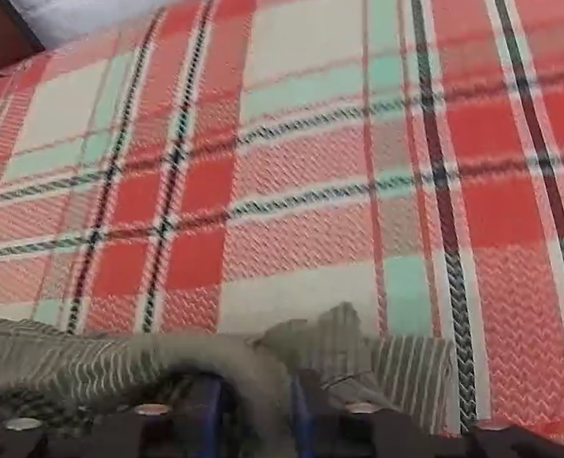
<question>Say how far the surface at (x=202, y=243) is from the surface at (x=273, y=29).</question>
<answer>15.8 centimeters</answer>
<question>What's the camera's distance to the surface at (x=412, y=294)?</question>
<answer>24.7 centimeters</answer>
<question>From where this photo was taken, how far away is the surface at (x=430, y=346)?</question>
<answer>21.3 centimeters</answer>
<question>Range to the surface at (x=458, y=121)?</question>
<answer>28.4 centimeters</answer>
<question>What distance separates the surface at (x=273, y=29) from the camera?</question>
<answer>37.7 centimeters</answer>
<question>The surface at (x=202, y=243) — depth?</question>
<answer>30.9 centimeters</answer>
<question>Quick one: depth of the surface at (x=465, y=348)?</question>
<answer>22.6 centimeters</answer>
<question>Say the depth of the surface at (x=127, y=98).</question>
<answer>40.5 centimeters</answer>
